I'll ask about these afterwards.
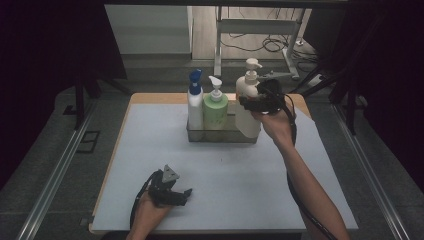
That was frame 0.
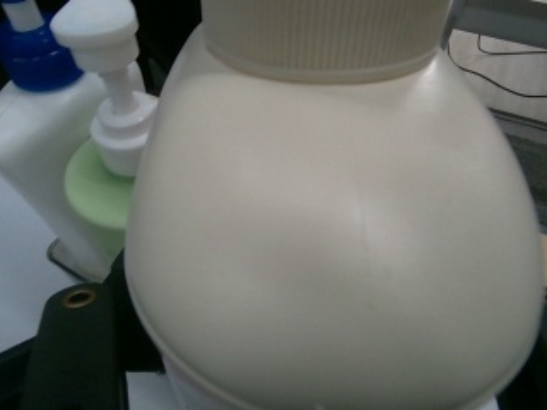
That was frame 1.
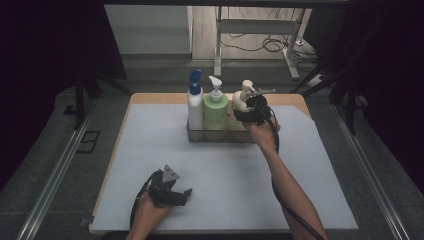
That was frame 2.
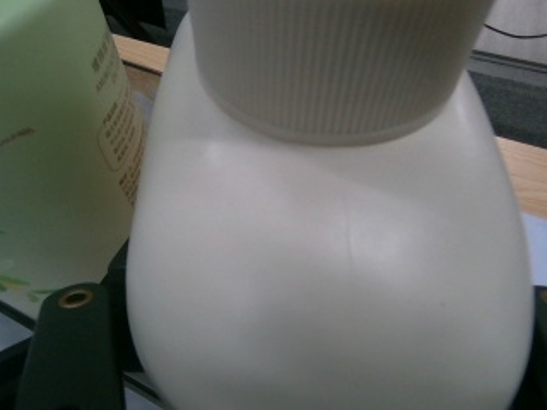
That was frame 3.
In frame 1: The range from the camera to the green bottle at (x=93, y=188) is 16.8 centimetres.
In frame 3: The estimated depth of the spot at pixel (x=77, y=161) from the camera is 9.1 centimetres.
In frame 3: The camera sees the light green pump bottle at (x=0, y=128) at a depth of 7.2 centimetres.
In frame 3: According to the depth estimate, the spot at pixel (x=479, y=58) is 139.8 centimetres from the camera.
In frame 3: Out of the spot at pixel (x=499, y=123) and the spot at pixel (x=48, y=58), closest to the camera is the spot at pixel (x=48, y=58).
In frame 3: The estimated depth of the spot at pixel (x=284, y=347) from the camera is 5.7 centimetres.
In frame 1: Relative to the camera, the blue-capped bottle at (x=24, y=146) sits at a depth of 17.8 centimetres.
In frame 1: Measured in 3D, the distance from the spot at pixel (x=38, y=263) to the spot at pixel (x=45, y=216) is 16.7 centimetres.
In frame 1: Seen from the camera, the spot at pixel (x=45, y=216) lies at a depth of 22.0 centimetres.
